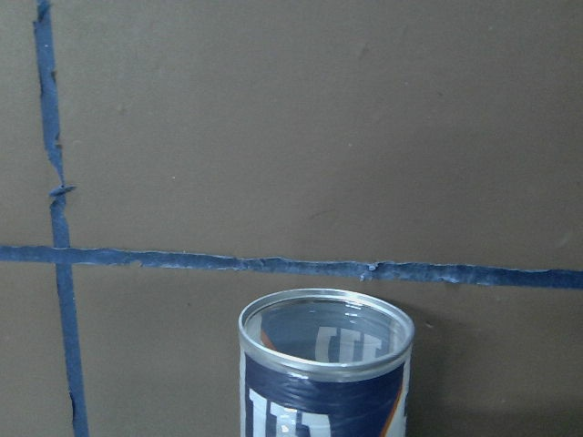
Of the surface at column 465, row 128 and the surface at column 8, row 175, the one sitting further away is the surface at column 8, row 175.
